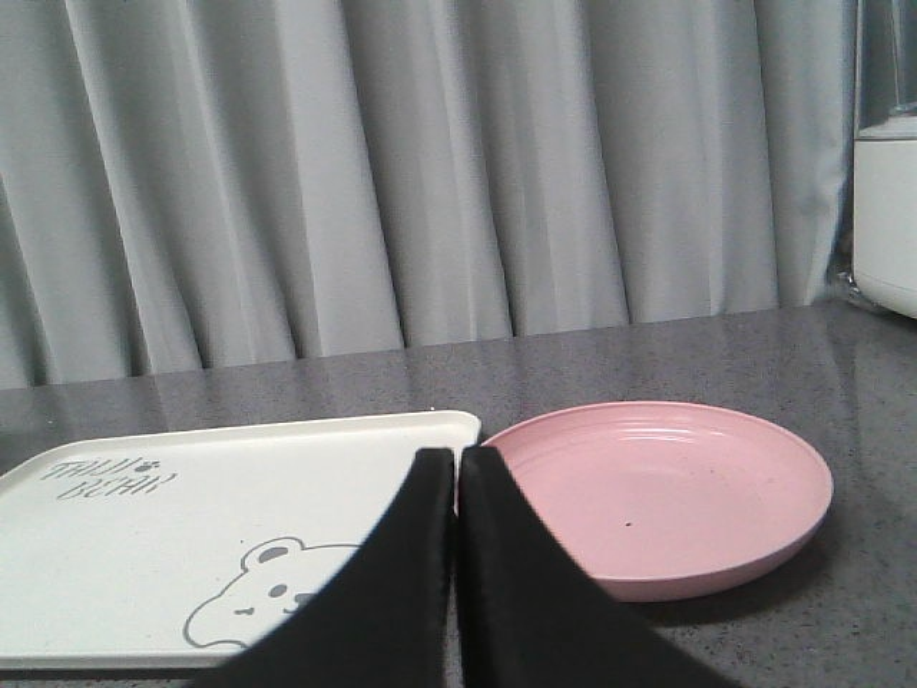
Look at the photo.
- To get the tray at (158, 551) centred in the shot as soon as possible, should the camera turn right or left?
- left
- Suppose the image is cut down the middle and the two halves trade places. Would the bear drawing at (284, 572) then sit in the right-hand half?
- yes
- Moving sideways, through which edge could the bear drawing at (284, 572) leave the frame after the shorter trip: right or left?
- left
